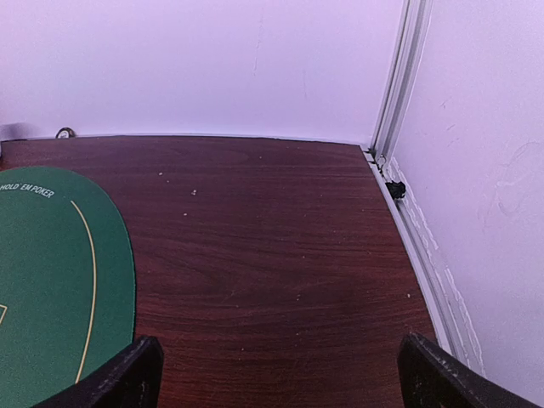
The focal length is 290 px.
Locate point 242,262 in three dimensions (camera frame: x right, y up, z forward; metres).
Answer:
(-0.029, -0.051, 0.243)

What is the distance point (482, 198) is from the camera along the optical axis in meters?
0.231

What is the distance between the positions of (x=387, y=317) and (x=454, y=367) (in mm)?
156

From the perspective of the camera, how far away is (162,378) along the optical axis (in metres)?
0.159

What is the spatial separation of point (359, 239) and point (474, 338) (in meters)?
0.157

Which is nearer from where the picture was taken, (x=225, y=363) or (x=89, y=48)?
(x=225, y=363)

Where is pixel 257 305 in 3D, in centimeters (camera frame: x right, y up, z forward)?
(-1.5, -7.9, 21.2)

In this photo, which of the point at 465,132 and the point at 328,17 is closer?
the point at 465,132

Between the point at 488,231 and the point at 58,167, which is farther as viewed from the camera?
the point at 58,167

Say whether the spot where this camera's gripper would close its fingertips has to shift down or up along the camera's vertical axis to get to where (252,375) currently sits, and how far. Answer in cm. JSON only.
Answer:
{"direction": "down", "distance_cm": 6.2}

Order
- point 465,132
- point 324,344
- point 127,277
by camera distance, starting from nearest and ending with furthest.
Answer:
point 324,344 < point 127,277 < point 465,132

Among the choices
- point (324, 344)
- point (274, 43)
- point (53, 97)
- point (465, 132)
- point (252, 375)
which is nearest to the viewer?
point (252, 375)

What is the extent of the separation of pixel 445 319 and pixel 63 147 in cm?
56.7

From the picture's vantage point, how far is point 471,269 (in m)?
0.240

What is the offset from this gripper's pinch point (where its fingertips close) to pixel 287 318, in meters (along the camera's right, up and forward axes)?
(0.007, -0.033, 0.114)

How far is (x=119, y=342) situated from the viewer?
0.560ft

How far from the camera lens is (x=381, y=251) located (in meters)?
0.263

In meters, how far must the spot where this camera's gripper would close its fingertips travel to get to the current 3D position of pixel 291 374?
0.101

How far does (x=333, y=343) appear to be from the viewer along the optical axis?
0.191m

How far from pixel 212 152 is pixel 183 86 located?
0.117m

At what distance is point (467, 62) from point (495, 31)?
5.3 centimetres

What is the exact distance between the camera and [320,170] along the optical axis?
1.181 feet

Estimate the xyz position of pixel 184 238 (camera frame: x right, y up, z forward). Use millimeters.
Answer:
(-85, -34, 257)

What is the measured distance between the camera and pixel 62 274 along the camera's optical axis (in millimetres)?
204

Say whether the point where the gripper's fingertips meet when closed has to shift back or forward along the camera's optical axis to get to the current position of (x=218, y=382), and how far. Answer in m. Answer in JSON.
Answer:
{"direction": "forward", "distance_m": 0.071}

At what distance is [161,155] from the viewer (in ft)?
1.180

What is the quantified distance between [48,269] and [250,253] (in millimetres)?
195
